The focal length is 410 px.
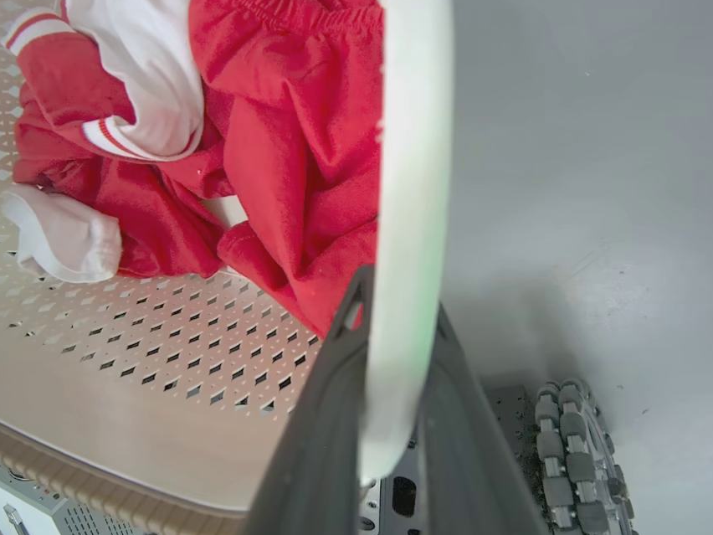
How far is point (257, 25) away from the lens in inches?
7.71

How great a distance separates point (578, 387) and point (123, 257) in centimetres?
35.1

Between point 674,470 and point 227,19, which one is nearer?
point 227,19

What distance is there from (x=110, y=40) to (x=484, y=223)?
0.281 m

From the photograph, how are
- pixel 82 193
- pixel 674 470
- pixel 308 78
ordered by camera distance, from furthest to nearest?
pixel 674 470 > pixel 82 193 > pixel 308 78

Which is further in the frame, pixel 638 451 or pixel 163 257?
pixel 638 451

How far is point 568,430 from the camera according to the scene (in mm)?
289

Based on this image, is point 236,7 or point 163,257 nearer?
point 236,7

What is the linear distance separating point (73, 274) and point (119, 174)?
6.4cm

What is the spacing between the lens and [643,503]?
0.402 metres

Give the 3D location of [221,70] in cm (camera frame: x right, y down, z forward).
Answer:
(-6.6, -9.6, 20.1)

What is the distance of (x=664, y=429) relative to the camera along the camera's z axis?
1.187 ft

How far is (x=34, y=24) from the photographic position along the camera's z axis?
21.6 cm

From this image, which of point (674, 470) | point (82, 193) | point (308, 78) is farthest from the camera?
point (674, 470)

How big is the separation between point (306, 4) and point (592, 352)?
1.149 feet

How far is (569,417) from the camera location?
11.70 inches

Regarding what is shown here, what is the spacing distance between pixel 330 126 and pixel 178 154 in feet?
0.311

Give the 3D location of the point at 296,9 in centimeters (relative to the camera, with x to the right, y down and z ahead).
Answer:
(-2.9, -12.4, 19.4)

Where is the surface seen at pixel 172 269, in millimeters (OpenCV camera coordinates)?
(-118, 1, 272)

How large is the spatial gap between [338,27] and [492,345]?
0.304 meters

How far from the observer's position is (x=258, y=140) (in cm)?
19.9

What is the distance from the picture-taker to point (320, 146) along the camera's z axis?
198 millimetres

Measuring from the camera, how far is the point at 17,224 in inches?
9.76
